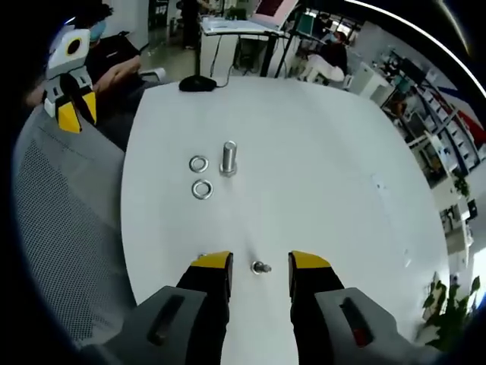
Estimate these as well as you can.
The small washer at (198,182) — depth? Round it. Around 26 cm.
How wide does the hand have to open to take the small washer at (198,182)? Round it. Around 4 cm.
